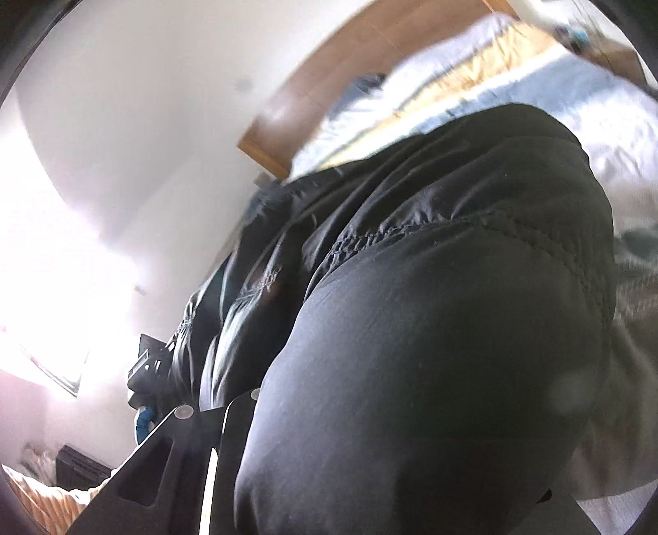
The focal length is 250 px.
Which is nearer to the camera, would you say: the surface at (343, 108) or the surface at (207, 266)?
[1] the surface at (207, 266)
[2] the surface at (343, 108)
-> 2
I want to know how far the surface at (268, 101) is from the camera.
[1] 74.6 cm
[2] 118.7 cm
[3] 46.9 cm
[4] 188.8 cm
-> 2
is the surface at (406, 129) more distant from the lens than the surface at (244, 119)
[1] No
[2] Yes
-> 1
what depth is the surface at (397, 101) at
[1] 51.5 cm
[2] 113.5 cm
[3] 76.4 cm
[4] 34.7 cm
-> 3
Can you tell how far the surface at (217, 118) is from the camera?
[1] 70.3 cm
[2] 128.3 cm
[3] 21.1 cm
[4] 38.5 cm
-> 2
